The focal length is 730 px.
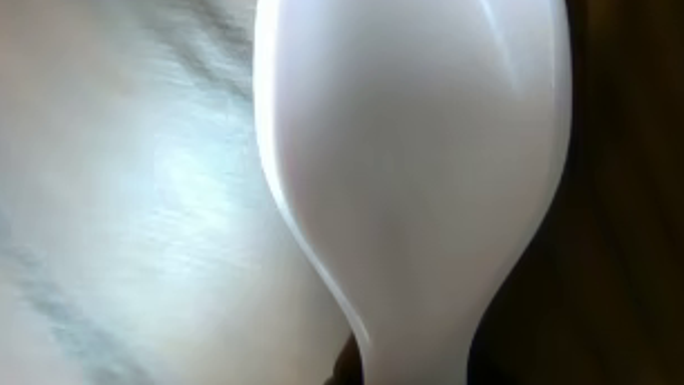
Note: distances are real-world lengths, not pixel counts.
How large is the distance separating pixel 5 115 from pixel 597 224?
7.2 centimetres

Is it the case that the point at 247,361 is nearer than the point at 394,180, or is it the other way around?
the point at 394,180

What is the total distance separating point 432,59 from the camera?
0.246 feet

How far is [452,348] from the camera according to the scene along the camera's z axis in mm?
86

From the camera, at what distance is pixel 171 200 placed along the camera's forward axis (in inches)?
3.67

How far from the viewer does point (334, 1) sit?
0.07 metres

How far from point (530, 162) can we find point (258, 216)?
0.04 meters

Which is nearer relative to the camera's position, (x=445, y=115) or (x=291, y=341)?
(x=445, y=115)

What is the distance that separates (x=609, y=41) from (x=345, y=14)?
0.03 m

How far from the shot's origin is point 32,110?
0.09 meters

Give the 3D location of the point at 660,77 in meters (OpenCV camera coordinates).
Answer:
(0.036, -0.013, 0.078)

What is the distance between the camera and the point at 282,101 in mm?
80

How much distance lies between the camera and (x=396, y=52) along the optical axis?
0.07 meters

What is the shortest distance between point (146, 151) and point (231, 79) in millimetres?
14

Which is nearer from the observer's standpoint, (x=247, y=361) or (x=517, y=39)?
(x=517, y=39)

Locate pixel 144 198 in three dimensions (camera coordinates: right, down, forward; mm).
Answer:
(-24, 0, 94)

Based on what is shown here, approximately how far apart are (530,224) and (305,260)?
0.096 ft

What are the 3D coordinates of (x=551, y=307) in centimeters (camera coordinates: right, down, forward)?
(2.7, 1.5, 9.2)

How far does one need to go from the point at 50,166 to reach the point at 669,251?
0.08 metres

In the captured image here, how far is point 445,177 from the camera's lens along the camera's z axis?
0.261ft

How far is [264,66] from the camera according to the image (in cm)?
8.0
